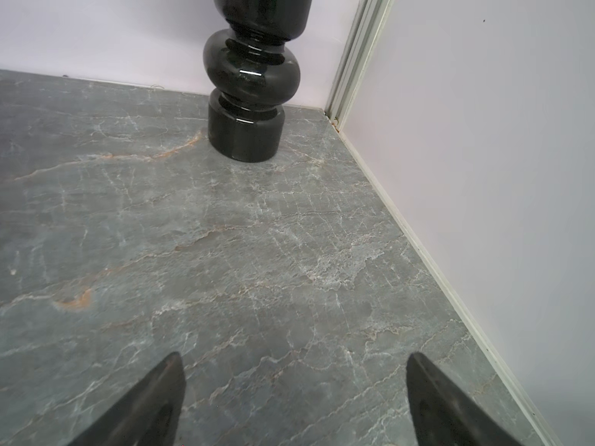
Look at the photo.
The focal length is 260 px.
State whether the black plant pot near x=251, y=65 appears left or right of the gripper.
Left.
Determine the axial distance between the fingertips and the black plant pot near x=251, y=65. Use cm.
22.2 centimeters.
